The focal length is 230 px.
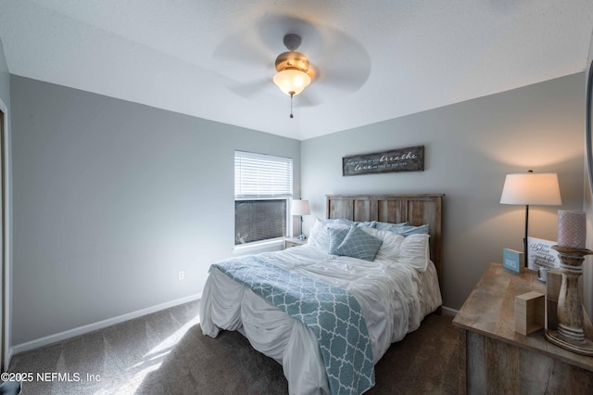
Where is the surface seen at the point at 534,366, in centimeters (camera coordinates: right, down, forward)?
(107, 76, 103)

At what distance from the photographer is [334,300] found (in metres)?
1.54

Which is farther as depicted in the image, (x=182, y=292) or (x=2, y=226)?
(x=182, y=292)

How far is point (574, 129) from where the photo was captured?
6.61 ft

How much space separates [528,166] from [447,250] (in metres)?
1.17

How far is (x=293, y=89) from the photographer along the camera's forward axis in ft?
6.43

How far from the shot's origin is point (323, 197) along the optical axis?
4.08 meters

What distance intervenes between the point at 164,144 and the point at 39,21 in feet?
4.43

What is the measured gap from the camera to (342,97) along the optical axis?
3.03 meters

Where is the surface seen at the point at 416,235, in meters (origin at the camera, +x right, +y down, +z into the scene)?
(1.35, 0.43, 2.56)

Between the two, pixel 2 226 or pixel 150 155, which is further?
pixel 150 155

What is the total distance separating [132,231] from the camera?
105 inches

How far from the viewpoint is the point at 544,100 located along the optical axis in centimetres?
215

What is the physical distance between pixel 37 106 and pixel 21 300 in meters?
1.80

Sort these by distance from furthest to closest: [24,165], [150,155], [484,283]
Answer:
[150,155], [24,165], [484,283]

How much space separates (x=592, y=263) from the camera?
1579 millimetres

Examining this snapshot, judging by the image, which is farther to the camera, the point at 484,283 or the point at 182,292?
the point at 182,292

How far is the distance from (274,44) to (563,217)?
86.9 inches

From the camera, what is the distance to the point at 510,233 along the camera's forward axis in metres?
2.33

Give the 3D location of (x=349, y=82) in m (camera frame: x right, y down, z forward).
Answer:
(0.56, -1.22, 2.41)

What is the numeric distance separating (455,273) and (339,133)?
8.37ft

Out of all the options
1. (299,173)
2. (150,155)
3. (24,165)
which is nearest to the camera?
(24,165)

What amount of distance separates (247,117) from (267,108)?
1.06ft
